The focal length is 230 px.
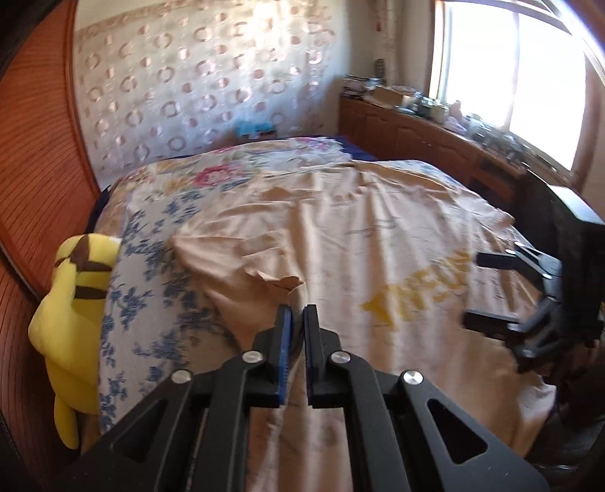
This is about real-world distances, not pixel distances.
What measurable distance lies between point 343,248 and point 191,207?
0.771 feet

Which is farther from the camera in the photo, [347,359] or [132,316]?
[132,316]

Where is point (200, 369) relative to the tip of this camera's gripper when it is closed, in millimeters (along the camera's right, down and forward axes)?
(-82, 62, 30)

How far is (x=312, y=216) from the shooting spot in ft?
0.989

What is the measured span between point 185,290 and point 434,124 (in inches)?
67.77

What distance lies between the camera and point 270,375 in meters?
0.070

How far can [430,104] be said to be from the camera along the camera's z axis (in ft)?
4.547

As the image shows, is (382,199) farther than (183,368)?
Yes

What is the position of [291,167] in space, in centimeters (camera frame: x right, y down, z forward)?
(-4.3, -40.4, 107.3)

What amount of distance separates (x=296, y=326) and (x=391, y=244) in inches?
7.93

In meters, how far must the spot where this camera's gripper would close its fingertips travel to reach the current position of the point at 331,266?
0.122

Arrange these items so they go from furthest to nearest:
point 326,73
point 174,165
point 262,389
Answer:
point 326,73 > point 174,165 > point 262,389

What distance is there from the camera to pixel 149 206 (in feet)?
1.097

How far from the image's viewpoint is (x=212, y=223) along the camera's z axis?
0.291 meters

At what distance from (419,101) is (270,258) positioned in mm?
2014

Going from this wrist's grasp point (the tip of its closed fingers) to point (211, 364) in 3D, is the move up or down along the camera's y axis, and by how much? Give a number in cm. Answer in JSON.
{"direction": "down", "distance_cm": 5.7}

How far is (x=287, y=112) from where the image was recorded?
1.832 meters

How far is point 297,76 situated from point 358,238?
6.622 ft

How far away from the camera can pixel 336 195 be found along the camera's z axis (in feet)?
1.154

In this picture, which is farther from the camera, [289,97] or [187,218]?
[289,97]

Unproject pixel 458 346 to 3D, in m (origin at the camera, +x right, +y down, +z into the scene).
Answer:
(0.151, 0.091, 0.170)

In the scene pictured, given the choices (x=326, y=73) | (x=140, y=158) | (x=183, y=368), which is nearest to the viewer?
(x=183, y=368)

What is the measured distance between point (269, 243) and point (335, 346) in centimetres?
18.5

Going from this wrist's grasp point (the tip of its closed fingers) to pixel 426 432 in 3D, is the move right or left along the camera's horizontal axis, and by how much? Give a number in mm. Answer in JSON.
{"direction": "right", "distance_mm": 32}

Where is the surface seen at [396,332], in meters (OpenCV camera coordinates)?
(0.083, 0.071, 0.183)

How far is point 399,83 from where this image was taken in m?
1.602

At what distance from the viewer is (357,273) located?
0.239m
